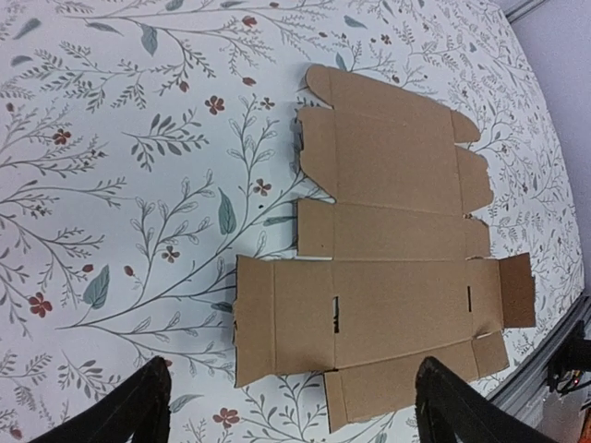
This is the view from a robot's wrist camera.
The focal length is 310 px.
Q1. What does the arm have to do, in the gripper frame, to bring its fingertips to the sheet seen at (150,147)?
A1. Measured from the fingertips in gripper coordinates, the sheet seen at (150,147) lies 109 mm left, 43 mm up and 158 mm forward.

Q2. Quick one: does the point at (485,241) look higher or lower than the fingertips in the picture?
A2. The point at (485,241) is higher in the picture.

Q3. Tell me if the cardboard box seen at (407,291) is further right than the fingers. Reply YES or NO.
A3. YES

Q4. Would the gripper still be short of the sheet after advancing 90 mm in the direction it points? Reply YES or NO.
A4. YES

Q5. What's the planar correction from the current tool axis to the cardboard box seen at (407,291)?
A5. Move the gripper 107 mm right and 94 mm down.

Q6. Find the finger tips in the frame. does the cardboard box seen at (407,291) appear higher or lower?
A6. The cardboard box seen at (407,291) is higher in the frame.

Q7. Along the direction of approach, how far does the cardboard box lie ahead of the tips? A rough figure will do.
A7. 161 mm.

